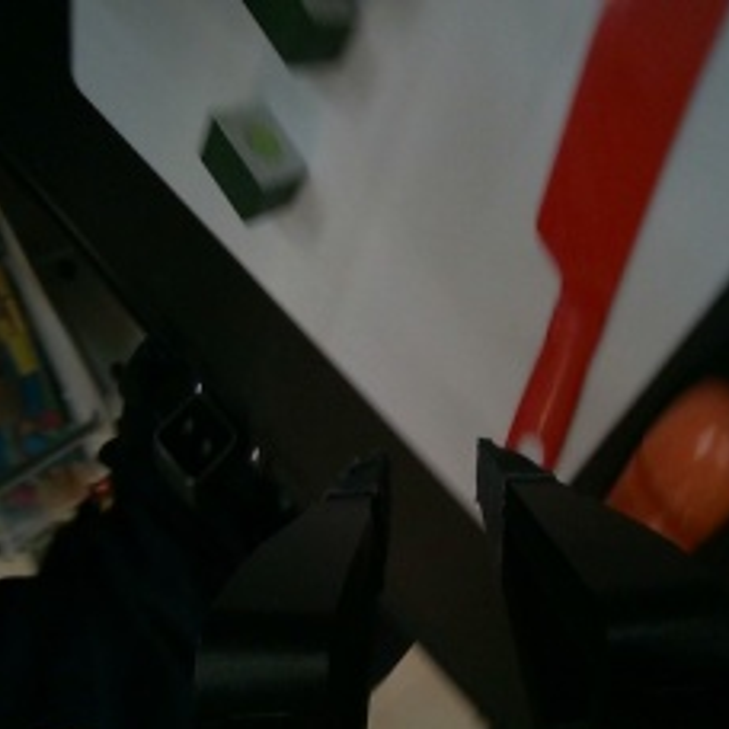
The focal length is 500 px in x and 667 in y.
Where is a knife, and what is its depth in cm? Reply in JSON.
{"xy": [605, 193], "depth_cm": 19.5}
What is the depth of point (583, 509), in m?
0.10
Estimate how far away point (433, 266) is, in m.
0.24
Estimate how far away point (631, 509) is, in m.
0.20
